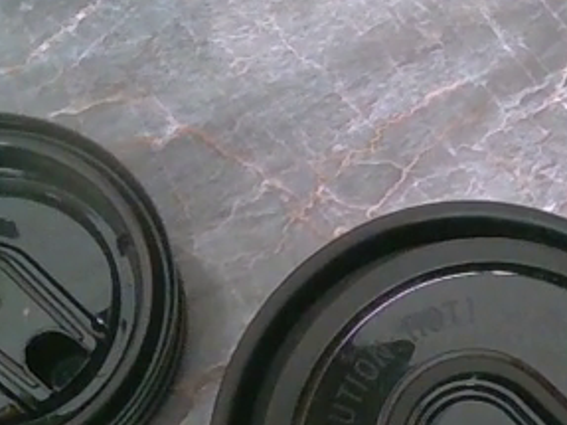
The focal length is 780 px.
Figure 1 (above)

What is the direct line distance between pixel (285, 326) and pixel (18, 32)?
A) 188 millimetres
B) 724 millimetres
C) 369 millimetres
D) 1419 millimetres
A
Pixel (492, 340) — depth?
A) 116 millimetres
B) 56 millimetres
A
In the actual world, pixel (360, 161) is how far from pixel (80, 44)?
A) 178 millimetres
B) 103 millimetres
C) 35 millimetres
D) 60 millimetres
B
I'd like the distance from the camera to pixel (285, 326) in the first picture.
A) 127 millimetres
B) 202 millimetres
A
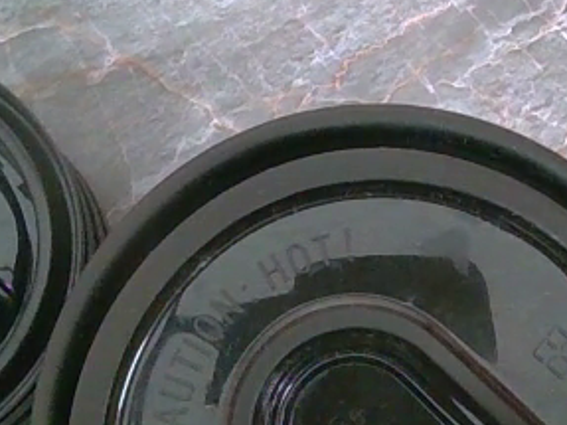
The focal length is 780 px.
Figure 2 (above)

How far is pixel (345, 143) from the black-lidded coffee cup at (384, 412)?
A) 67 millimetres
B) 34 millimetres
B
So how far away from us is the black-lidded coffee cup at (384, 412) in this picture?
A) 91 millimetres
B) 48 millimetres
A
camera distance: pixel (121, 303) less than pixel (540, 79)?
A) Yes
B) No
A
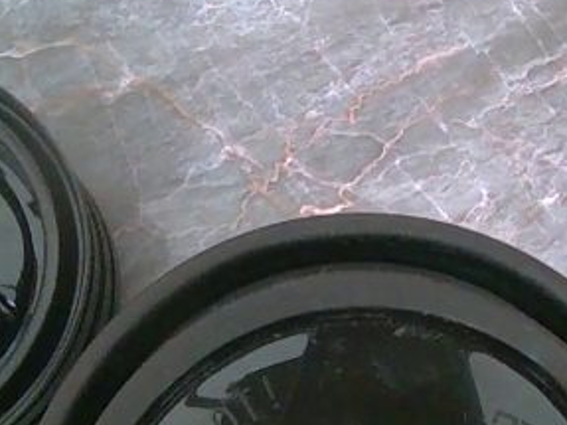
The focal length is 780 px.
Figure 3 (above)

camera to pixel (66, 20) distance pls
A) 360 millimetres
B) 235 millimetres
B
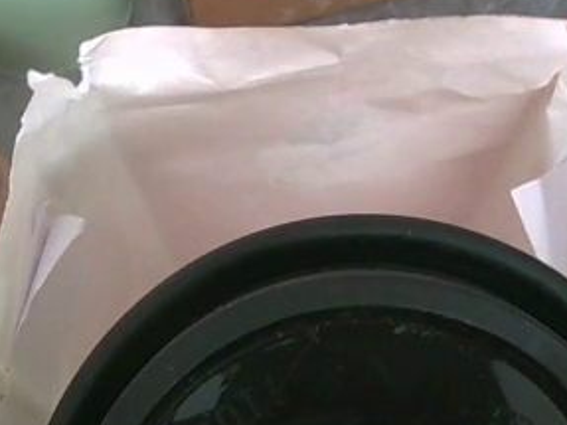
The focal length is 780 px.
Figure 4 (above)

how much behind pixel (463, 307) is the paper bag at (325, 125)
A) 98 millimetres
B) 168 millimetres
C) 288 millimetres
A
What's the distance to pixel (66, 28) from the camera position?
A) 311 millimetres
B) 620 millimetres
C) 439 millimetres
C
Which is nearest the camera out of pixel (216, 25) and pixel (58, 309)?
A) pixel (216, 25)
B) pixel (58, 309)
B
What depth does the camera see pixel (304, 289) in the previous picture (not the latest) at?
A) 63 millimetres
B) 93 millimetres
B
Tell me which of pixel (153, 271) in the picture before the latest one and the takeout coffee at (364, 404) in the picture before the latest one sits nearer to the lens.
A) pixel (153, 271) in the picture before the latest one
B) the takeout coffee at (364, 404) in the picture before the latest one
B
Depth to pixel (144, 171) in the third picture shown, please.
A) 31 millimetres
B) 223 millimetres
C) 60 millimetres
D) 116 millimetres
B
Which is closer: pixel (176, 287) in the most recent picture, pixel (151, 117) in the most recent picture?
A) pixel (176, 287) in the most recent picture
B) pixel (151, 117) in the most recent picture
A
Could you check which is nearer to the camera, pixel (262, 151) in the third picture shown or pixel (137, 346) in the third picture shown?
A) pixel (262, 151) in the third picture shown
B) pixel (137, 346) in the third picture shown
B
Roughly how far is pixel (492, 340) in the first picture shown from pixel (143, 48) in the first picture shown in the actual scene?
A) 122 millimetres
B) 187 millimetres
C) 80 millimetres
B
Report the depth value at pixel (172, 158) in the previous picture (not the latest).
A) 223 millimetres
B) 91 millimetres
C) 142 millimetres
A
